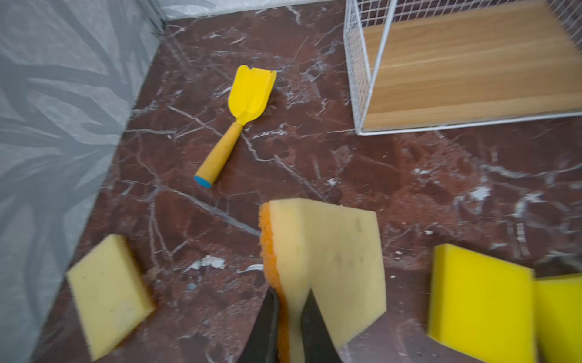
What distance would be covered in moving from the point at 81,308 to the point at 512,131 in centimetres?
57.9

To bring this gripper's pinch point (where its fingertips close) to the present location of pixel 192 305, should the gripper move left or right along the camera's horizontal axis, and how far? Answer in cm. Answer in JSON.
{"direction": "left", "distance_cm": 11.9}

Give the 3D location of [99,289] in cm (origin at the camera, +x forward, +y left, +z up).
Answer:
(25.3, 23.7, -12.7)

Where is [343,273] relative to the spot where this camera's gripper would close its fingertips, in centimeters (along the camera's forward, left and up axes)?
(1.6, -3.0, 0.4)

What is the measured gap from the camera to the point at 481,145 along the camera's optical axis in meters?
0.26

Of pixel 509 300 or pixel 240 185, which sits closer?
pixel 509 300

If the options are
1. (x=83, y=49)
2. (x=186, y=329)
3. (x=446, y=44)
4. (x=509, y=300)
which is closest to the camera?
(x=509, y=300)

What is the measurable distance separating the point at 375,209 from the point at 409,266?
69 mm

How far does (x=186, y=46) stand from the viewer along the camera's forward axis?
0.43 meters

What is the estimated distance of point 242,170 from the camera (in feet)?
1.00

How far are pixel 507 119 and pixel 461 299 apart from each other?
0.748 feet

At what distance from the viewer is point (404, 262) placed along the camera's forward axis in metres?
0.23

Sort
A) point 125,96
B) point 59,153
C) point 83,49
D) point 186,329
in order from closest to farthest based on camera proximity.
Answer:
point 186,329 → point 59,153 → point 83,49 → point 125,96

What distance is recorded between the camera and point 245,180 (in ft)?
0.98

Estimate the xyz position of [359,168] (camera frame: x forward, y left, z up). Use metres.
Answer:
(0.278, -0.095, 0.016)

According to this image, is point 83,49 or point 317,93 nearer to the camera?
point 317,93

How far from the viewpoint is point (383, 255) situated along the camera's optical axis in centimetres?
23.8

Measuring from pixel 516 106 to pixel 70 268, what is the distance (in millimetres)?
640

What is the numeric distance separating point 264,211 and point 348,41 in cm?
36.2

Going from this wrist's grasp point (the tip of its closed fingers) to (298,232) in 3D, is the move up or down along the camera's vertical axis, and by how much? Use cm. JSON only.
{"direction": "up", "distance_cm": 3.1}

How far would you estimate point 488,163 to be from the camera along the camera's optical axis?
254mm

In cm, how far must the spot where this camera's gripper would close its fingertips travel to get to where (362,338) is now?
17.7

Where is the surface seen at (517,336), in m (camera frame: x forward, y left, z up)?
(0.177, -0.198, -0.127)

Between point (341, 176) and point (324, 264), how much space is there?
0.20 meters

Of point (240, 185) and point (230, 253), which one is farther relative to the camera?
point (240, 185)

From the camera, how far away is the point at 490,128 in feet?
0.88

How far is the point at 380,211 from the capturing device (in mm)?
254
